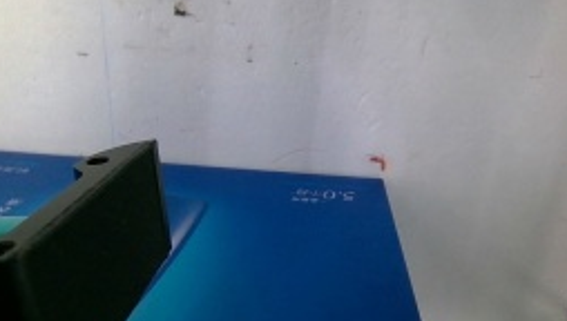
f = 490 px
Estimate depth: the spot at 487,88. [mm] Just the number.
259
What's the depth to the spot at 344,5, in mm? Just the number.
251
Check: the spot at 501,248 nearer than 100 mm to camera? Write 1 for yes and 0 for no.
0
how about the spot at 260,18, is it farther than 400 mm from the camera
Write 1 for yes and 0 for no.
0
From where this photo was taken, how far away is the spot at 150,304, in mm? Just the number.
171
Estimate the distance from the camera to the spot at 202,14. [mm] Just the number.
258
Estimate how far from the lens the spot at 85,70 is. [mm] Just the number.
274
